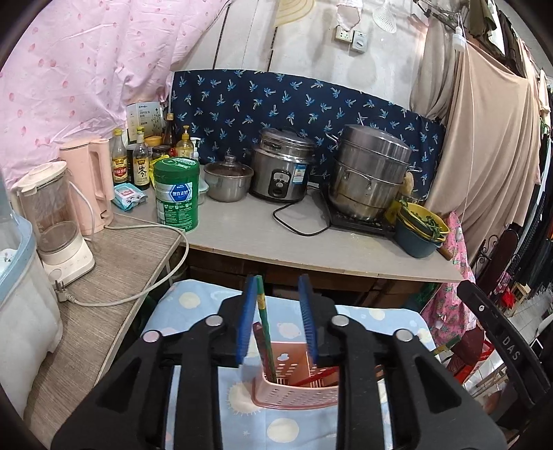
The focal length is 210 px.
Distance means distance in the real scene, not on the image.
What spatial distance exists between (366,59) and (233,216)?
41.71 inches

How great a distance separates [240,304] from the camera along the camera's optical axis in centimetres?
9.4

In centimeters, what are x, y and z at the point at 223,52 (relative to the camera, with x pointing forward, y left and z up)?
(81.4, 27.8, 89.3)

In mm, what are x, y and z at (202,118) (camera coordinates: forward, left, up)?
(932, 380, 536)

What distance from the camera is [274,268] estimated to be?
2.238 ft

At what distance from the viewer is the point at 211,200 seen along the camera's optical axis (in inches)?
29.84

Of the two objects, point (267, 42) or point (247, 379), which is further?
point (267, 42)

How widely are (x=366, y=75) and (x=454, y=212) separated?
908mm

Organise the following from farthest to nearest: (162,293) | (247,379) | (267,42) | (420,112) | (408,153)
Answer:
(420,112) > (267,42) > (408,153) > (162,293) > (247,379)

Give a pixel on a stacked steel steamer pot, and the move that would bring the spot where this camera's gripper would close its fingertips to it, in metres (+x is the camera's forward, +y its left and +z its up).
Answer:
(370, 173), offset (0.524, -0.314, 0.206)

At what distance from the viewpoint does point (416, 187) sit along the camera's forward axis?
0.925 m

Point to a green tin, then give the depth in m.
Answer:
[177, 194], 0.491 m

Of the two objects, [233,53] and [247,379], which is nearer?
[247,379]

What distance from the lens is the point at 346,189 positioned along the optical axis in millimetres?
721

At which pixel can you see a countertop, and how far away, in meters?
(277,242), 0.614 meters

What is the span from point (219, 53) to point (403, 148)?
39.01 inches

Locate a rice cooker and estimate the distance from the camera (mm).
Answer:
(282, 166), 745 mm

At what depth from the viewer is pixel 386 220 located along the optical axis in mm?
808

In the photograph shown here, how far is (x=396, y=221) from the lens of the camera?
756mm

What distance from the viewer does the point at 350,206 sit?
2.429ft

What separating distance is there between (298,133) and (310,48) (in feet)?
1.617
